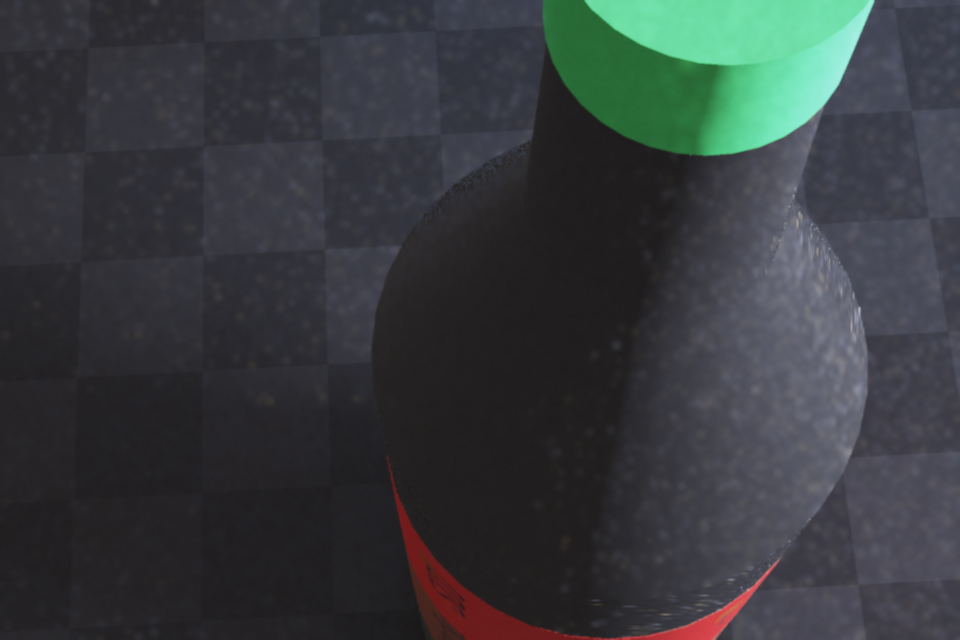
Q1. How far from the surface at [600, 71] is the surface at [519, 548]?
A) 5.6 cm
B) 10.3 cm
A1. B

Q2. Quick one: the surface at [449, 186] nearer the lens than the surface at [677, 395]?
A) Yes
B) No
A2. B

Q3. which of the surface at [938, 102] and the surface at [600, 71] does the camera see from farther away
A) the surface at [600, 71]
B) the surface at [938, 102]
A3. B

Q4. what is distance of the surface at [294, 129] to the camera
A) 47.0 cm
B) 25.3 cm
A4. A

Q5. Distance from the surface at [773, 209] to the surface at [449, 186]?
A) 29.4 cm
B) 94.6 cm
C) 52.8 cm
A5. A

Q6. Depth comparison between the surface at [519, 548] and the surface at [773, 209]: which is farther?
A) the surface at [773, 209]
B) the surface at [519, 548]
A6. B

